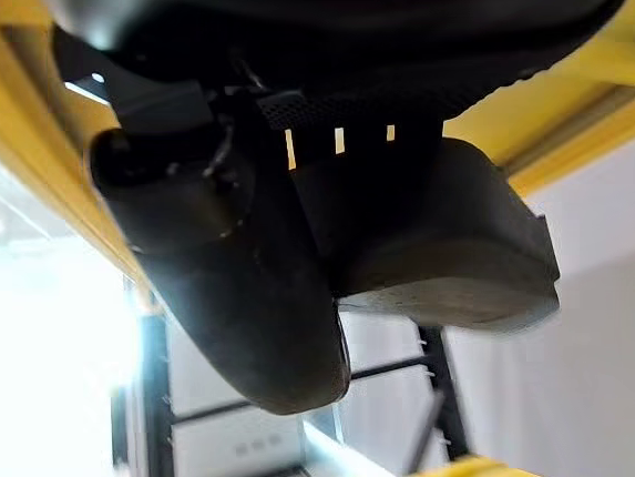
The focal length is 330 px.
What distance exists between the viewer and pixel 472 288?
3.51 inches

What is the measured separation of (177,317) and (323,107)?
55 mm

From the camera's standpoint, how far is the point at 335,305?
0.284 feet

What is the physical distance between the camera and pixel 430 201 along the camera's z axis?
0.087 meters

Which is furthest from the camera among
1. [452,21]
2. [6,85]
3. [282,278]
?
[6,85]

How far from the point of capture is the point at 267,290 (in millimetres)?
69

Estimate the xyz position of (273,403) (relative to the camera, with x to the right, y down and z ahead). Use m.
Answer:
(-0.013, 0.047, 0.095)

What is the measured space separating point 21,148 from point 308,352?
0.204 metres

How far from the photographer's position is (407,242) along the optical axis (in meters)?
0.083

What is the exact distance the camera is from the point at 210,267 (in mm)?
62

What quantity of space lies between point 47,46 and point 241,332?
0.176 m

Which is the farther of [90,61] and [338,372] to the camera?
[338,372]

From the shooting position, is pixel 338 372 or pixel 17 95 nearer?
pixel 338 372

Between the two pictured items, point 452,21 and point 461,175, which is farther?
point 461,175

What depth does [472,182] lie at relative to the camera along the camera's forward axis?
0.093 metres

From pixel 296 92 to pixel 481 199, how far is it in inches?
2.27

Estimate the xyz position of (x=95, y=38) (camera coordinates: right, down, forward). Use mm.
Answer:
(-31, -28, 48)

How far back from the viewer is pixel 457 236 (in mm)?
82

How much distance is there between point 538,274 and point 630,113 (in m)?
0.281

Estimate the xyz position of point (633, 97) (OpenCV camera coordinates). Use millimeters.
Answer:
(255, -114, 262)

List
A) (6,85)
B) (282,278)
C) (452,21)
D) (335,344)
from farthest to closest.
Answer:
(6,85) > (335,344) > (282,278) > (452,21)

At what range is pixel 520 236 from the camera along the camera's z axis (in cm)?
9.1
